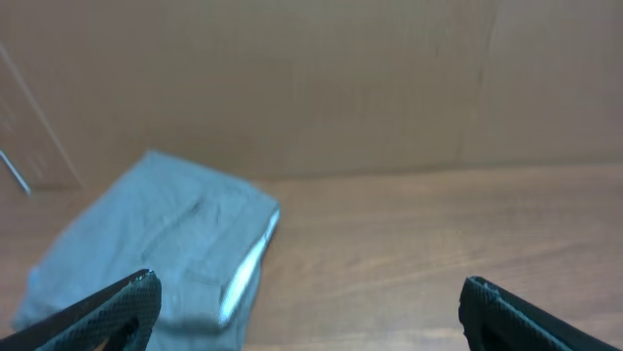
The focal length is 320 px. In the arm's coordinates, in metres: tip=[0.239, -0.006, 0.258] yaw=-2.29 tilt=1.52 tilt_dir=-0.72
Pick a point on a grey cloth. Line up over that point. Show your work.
Grey cloth: pixel (180, 222)
Going straight down, the gripper lands: below the picture
Offset right in the picture ≈ -0.175 m
Offset up in the picture ≈ 0.268 m
Picture right, in the arm's axes = (cos(yaw), sin(yaw)) = (cos(-2.29), sin(-2.29)) = (-0.659, -0.752)
Picture up, in the arm's axes = (-sin(yaw), cos(yaw)) = (0.752, -0.659)
Move = offset right * picture right + offset up * picture up = -0.175 * (-0.659, -0.752) + 0.268 * (0.752, -0.659) = (0.317, -0.045) m
New position = tip + move = (0.239, -0.006) + (0.317, -0.045) = (0.556, -0.051) m
Distance to move = sqrt(0.317^2 + (-0.045)^2) = 0.320 m
Lined up to begin with (within 0.02 m)? 0.320 >= 0.02, so no
